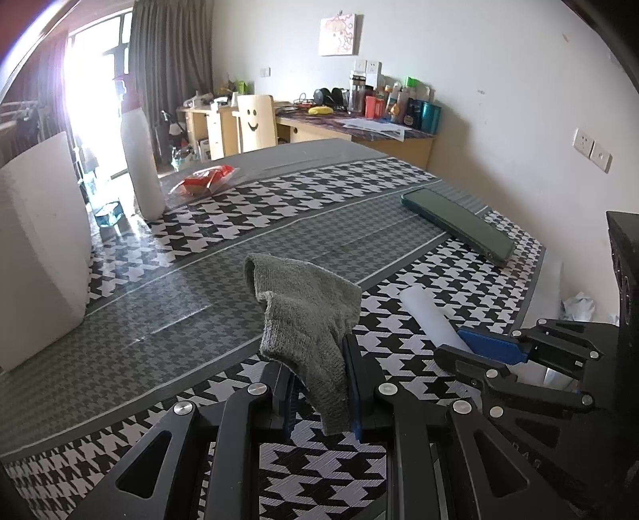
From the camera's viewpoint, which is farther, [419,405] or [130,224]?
[130,224]

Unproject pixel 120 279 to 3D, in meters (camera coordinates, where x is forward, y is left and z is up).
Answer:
(0.184, 0.200, -0.001)

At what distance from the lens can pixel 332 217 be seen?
0.27 meters

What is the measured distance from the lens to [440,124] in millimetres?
870

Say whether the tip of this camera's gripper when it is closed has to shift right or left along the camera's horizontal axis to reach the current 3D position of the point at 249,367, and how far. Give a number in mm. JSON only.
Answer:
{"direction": "left", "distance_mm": 45}

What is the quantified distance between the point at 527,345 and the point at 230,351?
0.20 m

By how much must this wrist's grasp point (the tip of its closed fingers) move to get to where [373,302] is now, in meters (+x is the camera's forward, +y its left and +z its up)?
(0.058, -0.041, 0.016)

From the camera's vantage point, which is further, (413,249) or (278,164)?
(278,164)

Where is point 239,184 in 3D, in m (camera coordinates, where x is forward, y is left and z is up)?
(0.327, 0.120, 0.138)

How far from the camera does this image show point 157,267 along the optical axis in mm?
201

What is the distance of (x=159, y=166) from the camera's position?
242.4 centimetres

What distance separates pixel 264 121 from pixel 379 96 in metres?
0.56

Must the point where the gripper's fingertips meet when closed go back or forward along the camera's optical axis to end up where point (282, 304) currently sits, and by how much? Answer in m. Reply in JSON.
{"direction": "back", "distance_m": 0.044}

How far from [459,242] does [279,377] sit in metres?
0.27

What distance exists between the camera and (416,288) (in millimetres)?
185

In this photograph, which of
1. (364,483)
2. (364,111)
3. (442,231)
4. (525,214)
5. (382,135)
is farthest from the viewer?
(364,111)

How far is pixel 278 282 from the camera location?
109 millimetres

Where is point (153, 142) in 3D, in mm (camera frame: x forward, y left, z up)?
(2315, 2228, 1805)

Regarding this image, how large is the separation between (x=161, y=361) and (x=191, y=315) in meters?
0.04

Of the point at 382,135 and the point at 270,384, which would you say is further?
the point at 382,135

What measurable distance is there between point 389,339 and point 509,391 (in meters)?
0.09

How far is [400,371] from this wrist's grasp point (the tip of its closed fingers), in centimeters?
6.1

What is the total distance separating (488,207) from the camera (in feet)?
1.18

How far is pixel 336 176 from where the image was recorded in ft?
1.19

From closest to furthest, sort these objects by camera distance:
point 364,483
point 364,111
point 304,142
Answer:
1. point 364,483
2. point 304,142
3. point 364,111

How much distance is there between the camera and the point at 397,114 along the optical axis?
89.3 centimetres

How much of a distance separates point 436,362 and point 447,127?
1.14 meters
